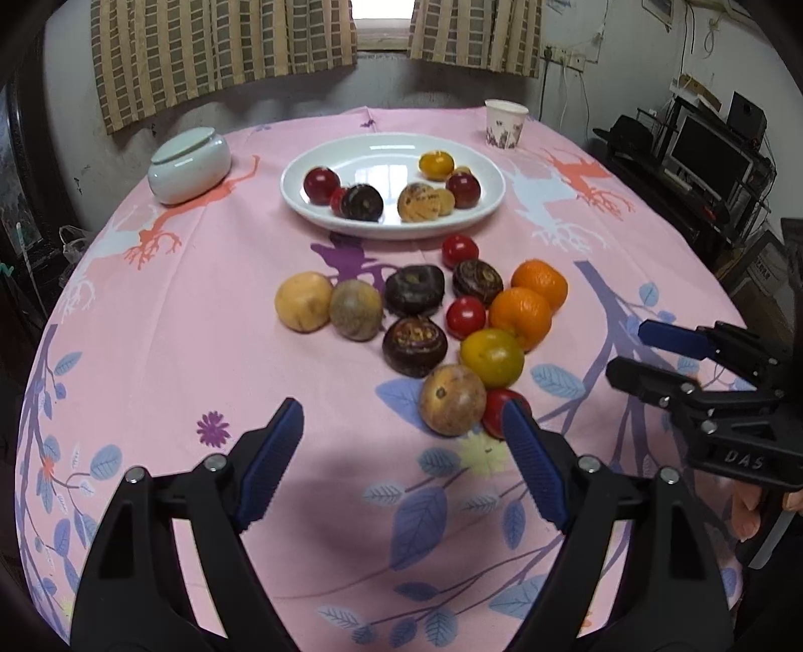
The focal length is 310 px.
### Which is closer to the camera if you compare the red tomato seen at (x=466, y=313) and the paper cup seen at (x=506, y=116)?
the red tomato

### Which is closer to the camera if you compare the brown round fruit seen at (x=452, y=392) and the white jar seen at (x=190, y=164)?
the brown round fruit

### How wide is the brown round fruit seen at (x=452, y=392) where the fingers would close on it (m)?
0.039 metres

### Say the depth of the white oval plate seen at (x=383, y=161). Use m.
0.380 metres

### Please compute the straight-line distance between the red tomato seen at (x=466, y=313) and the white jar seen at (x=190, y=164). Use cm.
40.6 centimetres

